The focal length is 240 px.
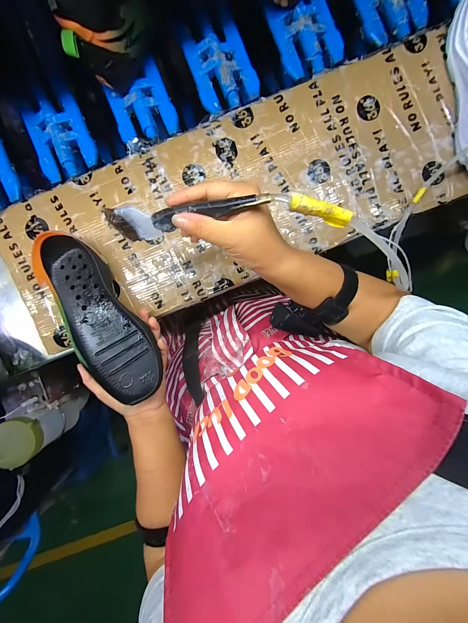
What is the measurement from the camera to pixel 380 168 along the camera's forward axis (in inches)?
14.10

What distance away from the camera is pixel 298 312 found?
31.0 centimetres

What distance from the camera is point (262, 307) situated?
1.365 ft

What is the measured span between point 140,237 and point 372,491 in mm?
278

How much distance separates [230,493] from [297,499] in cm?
5.3

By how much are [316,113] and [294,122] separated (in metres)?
0.03

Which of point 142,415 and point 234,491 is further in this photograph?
point 142,415

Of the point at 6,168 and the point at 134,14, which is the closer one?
the point at 134,14

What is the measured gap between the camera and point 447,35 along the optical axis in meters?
0.34

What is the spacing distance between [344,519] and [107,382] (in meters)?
0.29

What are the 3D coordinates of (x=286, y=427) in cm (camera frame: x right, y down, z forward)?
(4.1, 9.0, 18.9)

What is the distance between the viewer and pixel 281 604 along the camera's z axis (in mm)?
133

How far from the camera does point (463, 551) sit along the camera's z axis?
0.374 ft

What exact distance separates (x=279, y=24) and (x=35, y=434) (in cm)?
76.4

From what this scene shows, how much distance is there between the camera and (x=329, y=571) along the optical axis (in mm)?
132

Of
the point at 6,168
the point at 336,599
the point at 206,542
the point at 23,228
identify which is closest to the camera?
the point at 336,599

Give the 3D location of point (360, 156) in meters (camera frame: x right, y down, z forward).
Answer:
(0.184, -0.227, 0.356)

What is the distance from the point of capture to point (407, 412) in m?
0.16

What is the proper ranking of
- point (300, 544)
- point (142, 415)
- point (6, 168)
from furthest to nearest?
point (6, 168)
point (142, 415)
point (300, 544)

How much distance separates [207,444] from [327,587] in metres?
0.12

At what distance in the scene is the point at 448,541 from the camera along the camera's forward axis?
0.387 ft

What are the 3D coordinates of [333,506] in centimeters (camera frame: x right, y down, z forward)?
(6.1, 12.0, 14.9)

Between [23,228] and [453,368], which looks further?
[23,228]
